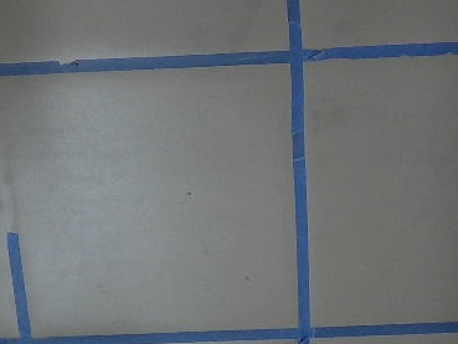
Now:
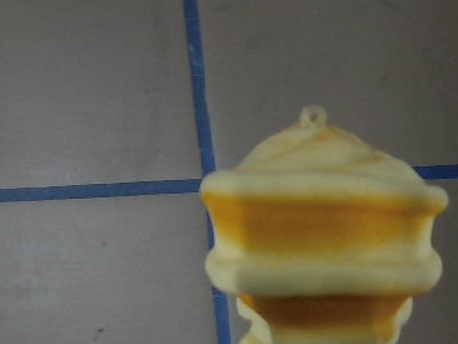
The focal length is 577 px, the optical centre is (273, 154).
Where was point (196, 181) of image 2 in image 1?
[284, 53]
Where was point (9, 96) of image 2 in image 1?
out of view
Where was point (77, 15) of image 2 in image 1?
out of view
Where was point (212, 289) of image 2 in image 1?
[293, 154]
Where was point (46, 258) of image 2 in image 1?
[145, 125]
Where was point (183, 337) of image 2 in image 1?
[265, 199]
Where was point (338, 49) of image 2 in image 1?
out of view
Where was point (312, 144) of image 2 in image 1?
moved
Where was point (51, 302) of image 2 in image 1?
[147, 166]
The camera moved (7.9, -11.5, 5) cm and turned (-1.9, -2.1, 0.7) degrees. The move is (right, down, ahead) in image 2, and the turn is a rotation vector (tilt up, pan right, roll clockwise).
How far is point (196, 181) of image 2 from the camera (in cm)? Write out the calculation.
Match in image 1: (284, 53)
Lens distortion: small
Without the rotation = (284, 53) rotated by (1.9, 2.1, -0.7) degrees = (304, 33)
Disparity in y = 33 - 181 = -148 px
Pixels from centre = 33 - 154 = -121 px
Depth = (focal length * move down - pixels from centre * move ahead) / disparity = (577 * (-11.5) - (-121) * 5) / (-148) = (-6635.5 - (-605)) / (-148) = -6030.5 / (-148) = 40.7 cm
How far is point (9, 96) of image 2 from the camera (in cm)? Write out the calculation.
Match in image 1: out of view, so can't triangulate
Depth ~ 39.9 cm
